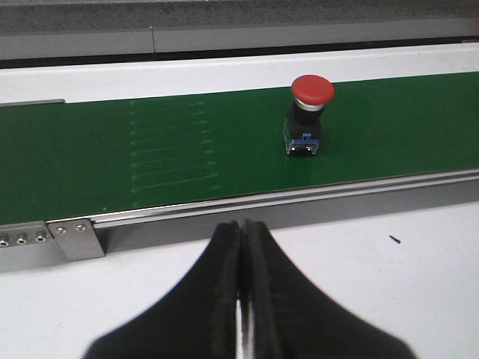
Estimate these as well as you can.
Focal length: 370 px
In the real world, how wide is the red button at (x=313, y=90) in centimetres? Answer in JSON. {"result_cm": 3.5}
